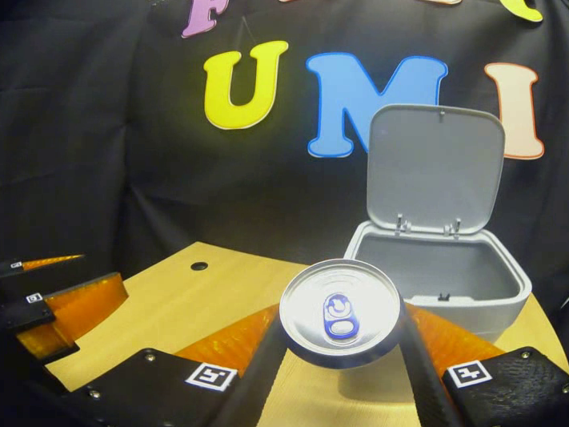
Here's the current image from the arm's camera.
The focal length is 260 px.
> Which object has the greater depth, the surface at (x=514, y=340) or the surface at (x=330, y=75)?
The surface at (x=330, y=75)
> Work out how far the surface at (x=139, y=119) is from the surface at (x=514, y=340). (Unit: m)
1.334 meters
> What distance separates the surface at (x=139, y=119) from the camera? (Unit: m)
0.783 meters
> depth of the surface at (x=402, y=222) relative to the surface at (x=337, y=347), how much more
(Unit: m)
0.236 meters
> How far does the surface at (x=218, y=152) lie from the point of view of this shot? (Unit: m)
0.728 meters
